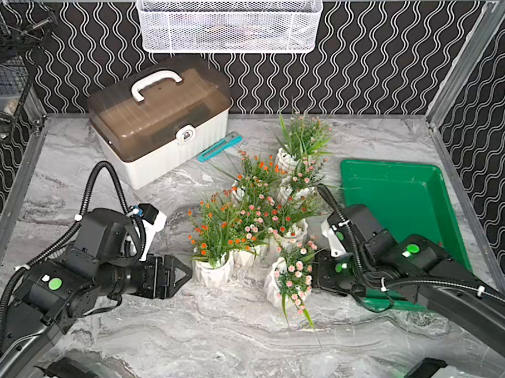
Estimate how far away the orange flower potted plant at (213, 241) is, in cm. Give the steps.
Actual size ≈ 19.1 cm
Opposite edges: (213, 195), (213, 287)
Size in pixels = 287 - 195 = 92 px
Focal length ≈ 420 px
Distance = focal length · actual size / size in pixels = 420 · 19.1 / 92 = 87.2 cm
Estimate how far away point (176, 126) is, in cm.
100.5
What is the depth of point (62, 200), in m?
1.044
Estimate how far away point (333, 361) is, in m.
0.814
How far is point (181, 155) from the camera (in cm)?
105.9
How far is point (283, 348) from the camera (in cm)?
82.7
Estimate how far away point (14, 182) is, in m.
1.136
